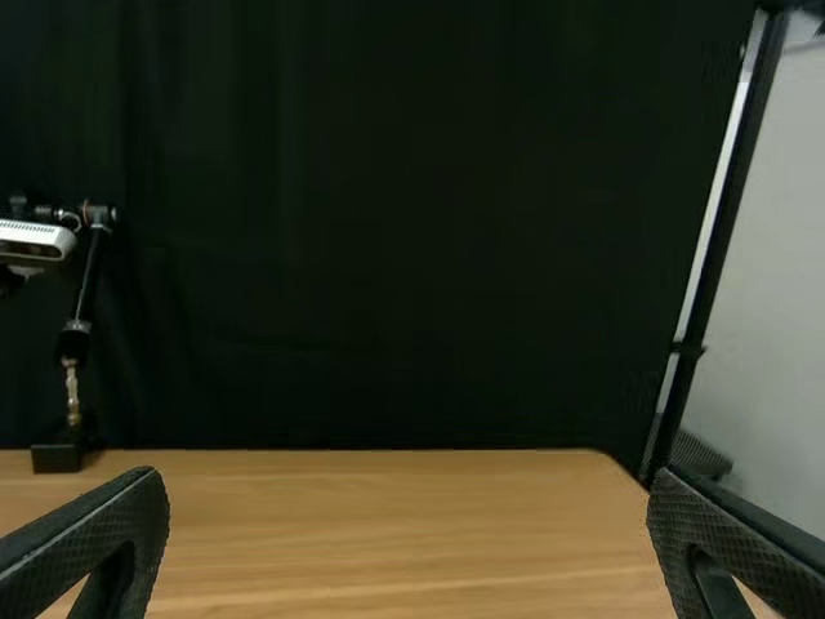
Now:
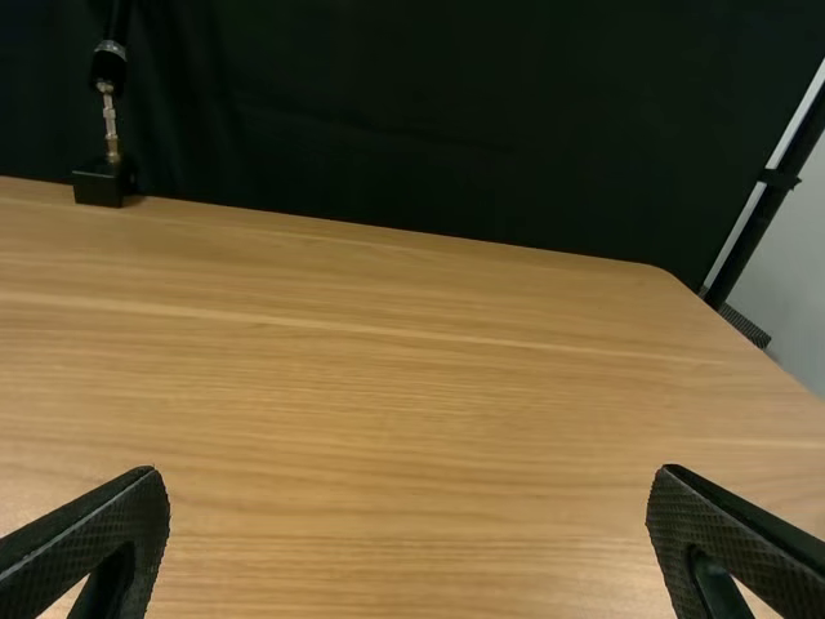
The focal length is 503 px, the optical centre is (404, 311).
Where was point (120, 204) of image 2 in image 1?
[78, 467]
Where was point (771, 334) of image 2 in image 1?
[733, 457]
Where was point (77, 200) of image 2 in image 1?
[35, 471]
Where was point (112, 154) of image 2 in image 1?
[73, 416]
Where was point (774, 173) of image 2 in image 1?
[682, 344]
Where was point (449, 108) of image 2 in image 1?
[387, 329]
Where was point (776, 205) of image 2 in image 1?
[691, 373]
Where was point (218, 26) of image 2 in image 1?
[175, 285]
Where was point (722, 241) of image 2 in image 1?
[654, 408]
